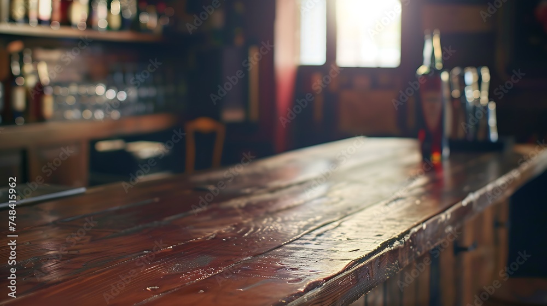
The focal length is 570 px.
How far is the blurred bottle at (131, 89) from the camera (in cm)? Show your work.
Opposite edges: (131, 63), (130, 115)
Actual size ≈ 35.8 cm
Apparent size = √((131 − 130)² + (115 − 63)²) = 52 px
Distance = focal length × actual size / apparent size = 570 × 35.8 / 52 = 392.4 cm
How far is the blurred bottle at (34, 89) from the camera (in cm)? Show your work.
Opposite edges: (33, 63), (36, 122)
Actual size ≈ 34.5 cm
Apparent size = √((36 − 33)² + (122 − 63)²) = 59 px
Distance = focal length × actual size / apparent size = 570 × 34.5 / 59 = 333.3 cm
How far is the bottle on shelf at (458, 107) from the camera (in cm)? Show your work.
Opposite edges: (457, 66), (458, 139)
Actual size ≈ 29.4 cm
Apparent size = √((458 − 457)² + (139 − 66)²) = 73 px
Distance = focal length × actual size / apparent size = 570 × 29.4 / 73 = 229.6 cm
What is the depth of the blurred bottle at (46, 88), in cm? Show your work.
Opposite edges: (43, 61), (47, 120)
Actual size ≈ 34.5 cm
Apparent size = √((47 − 43)² + (120 − 61)²) = 59 px
Distance = focal length × actual size / apparent size = 570 × 34.5 / 59 = 333.3 cm
